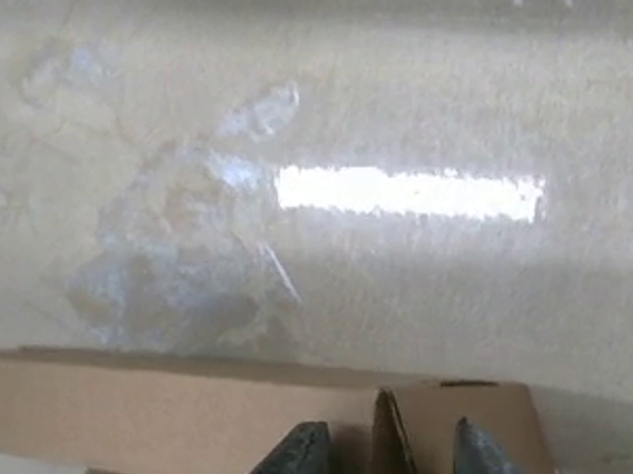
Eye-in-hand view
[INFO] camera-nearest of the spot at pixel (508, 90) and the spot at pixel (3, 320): the spot at pixel (508, 90)
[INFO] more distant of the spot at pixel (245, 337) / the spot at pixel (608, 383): the spot at pixel (245, 337)
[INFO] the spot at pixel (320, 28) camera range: 253 mm
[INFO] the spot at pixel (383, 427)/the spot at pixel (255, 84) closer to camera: the spot at pixel (383, 427)
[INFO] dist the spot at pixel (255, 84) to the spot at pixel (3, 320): 139 mm
